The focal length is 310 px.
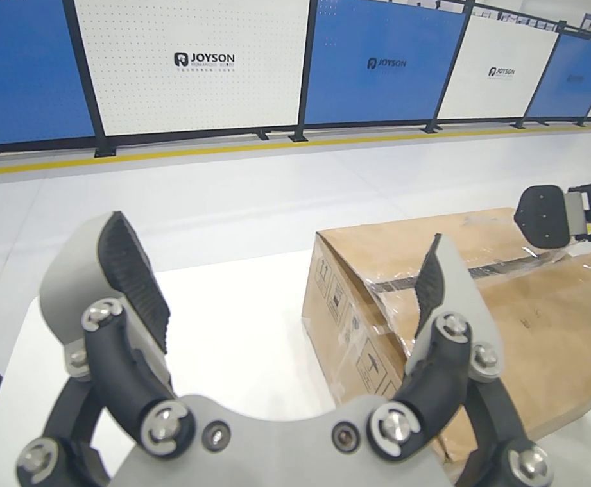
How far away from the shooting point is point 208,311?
1.497 ft

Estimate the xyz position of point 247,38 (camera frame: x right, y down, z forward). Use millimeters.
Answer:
(-330, -1420, 1982)

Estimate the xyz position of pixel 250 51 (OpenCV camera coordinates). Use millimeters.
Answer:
(-316, -1364, 2049)

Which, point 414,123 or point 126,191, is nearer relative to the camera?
point 126,191

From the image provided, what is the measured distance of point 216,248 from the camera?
1.473m

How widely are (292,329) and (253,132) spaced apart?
2308 millimetres

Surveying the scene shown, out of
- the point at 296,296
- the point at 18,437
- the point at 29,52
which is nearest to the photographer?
the point at 18,437

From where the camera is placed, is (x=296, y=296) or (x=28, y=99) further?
(x=28, y=99)

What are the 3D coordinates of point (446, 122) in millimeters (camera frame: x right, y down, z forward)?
(1582, -1266, 3165)

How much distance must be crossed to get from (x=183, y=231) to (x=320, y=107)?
66.80 inches

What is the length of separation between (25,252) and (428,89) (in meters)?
3.267

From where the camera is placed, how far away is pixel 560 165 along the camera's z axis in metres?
2.814

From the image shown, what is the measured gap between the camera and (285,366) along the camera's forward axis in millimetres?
406

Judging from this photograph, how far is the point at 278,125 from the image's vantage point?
2.525 metres

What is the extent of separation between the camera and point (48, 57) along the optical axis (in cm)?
159.2

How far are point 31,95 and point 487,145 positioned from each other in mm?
3762

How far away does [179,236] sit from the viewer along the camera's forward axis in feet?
4.906

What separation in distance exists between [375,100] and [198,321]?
2.787m

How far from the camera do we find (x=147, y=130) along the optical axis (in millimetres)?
2107

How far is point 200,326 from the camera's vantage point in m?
0.436

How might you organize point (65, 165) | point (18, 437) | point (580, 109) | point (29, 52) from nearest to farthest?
point (18, 437), point (29, 52), point (65, 165), point (580, 109)

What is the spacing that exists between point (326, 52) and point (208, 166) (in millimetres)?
1284

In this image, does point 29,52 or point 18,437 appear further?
point 29,52
